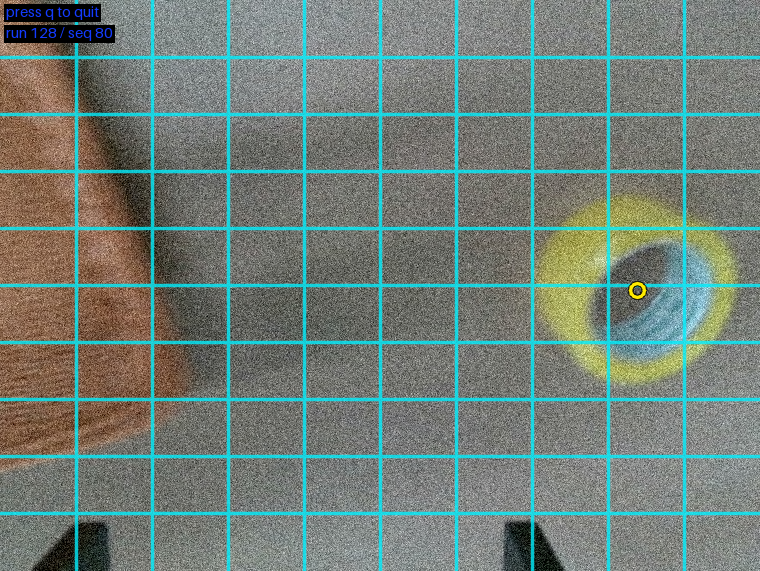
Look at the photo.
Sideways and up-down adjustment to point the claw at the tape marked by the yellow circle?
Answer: 7.9 in right, then 1.3 in up
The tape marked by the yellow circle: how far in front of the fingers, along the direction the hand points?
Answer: 11.1 in
